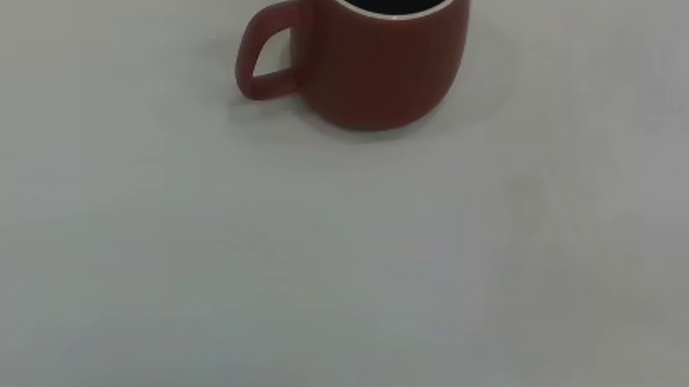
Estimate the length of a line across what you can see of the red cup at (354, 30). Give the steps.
Real size ≈ 11.1 cm
Edges: (245, 30), (466, 30)
Size in pixels = 466 − 245 = 221 px
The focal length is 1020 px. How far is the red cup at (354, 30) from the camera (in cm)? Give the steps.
Distance = focal length × real size / size in pixels = 1020 × 11.1 / 221 = 51.2 cm
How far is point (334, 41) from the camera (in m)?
0.52
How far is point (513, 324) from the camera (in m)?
0.52
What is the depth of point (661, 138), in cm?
56.4
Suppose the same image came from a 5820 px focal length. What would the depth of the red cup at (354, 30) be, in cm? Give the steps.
Distance = focal length × real size / size in pixels = 5820 × 11.1 / 221 = 292.3 cm
